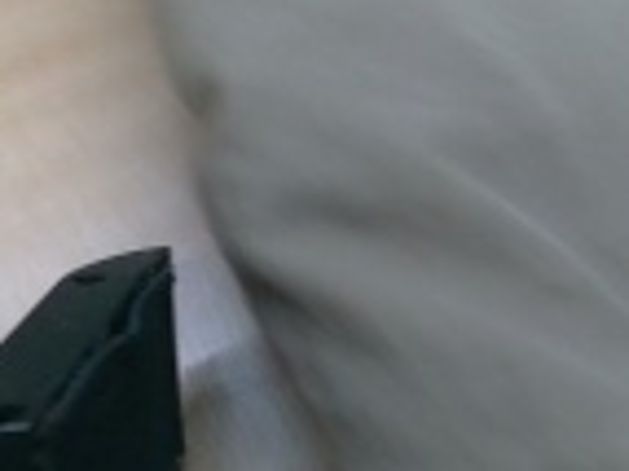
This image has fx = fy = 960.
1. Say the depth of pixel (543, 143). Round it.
11 centimeters
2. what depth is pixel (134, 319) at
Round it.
8 centimeters
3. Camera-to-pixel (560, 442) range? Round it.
9 centimeters
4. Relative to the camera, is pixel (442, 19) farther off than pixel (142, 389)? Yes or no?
Yes
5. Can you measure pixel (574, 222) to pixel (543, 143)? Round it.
1 centimeter
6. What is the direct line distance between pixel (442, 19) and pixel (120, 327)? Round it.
6 centimeters
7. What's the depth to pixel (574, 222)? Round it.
10 centimeters
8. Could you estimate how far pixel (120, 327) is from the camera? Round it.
8 centimeters
